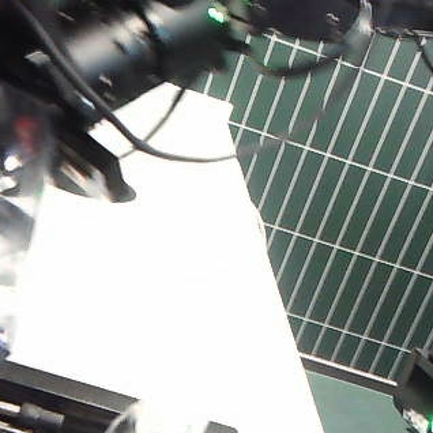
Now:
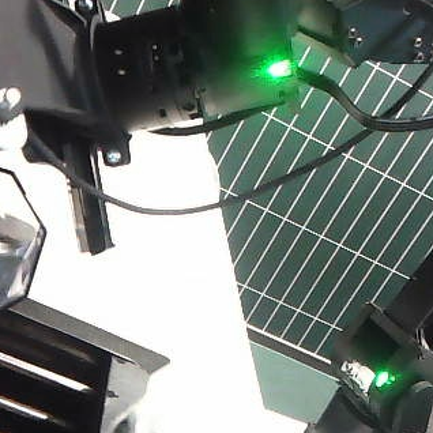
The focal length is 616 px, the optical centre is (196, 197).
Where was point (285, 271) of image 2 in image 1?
[344, 299]
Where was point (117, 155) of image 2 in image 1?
moved
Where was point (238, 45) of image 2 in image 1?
moved
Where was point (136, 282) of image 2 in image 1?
[197, 352]
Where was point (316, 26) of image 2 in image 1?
moved
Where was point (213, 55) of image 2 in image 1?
moved
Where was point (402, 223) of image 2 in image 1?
out of view
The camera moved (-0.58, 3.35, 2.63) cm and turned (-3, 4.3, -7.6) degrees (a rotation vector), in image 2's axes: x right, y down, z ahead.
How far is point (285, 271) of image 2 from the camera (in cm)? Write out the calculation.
Match in image 1: (344, 299)
Lens distortion: small
With the camera's turn undone = (344, 299) rotated by (3, -4.3, 7.6) degrees = (283, 280)
Shift in y = 280 − 271 = 9 px, too small to triangulate
Estimated depth ≈ 210.9 cm
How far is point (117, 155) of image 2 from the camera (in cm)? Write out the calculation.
Match in image 1: it moved, so can't triangulate
Estimated depth ≈ 31.1 cm
